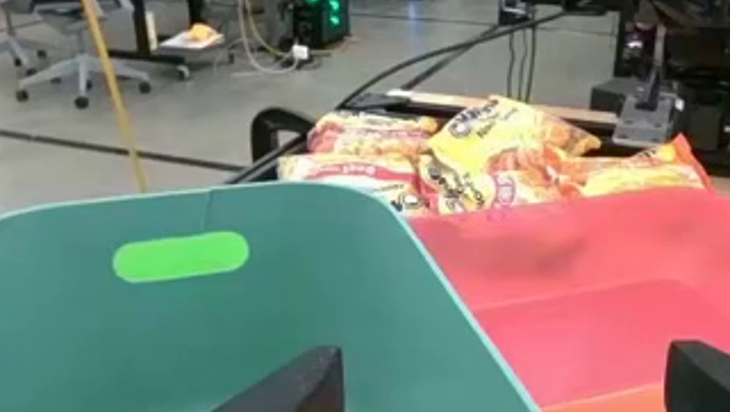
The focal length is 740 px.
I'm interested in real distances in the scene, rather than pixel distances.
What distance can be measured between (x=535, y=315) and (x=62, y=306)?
27.4 cm

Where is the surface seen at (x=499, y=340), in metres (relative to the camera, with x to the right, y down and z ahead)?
(0.082, 0.082, 0.440)

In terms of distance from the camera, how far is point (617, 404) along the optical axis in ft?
0.938

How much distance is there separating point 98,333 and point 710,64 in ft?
1.860

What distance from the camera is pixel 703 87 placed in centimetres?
68.6

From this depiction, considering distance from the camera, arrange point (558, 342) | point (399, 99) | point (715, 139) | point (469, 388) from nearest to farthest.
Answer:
point (469, 388), point (558, 342), point (715, 139), point (399, 99)

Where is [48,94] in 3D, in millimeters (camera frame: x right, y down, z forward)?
(-1686, -594, 4145)

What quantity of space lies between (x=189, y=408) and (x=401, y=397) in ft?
0.416

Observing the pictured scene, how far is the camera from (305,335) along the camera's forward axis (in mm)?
379

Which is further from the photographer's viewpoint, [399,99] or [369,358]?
[399,99]

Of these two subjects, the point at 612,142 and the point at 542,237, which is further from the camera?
the point at 612,142

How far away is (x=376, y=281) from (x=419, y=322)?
5.3 cm

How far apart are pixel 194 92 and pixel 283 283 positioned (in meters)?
3.936

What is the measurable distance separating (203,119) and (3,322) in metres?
3.446

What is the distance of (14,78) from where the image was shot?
443.0 cm

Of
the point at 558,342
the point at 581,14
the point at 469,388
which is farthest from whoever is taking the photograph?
the point at 581,14

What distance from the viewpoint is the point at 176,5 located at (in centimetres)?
495.5

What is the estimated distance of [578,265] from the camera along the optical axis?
481 mm

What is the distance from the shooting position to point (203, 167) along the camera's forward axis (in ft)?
10.284

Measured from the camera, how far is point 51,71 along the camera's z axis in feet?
13.687

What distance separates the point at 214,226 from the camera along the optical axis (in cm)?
35.2

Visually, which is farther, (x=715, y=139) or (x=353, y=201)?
(x=715, y=139)

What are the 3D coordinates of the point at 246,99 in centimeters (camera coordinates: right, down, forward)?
(-61.3, -56.1, 399.9)
